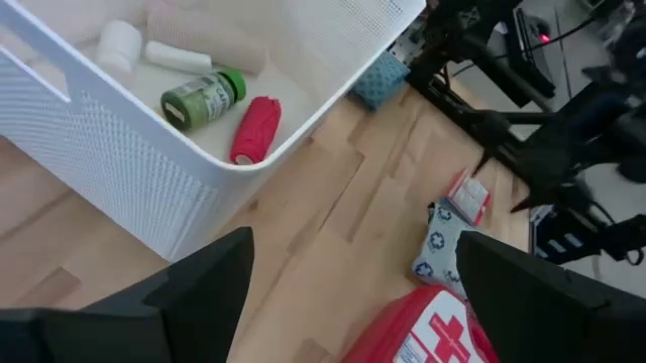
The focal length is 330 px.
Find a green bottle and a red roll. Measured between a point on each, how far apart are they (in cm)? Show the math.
Green bottle: at (201, 98), depth ≈ 38.3 cm
Red roll: at (254, 129), depth ≈ 40.8 cm
Gap in the image plane ≈ 6.7 cm
Depth gap = 40.8 − 38.3 = 2.5 cm
Straight-line distance = √(gap in the image plane² + depth gap²) = √(6.7² + 2.5²) = 7.2 cm
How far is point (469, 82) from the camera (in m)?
0.873
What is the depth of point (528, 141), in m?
0.469
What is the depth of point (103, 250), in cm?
30.0
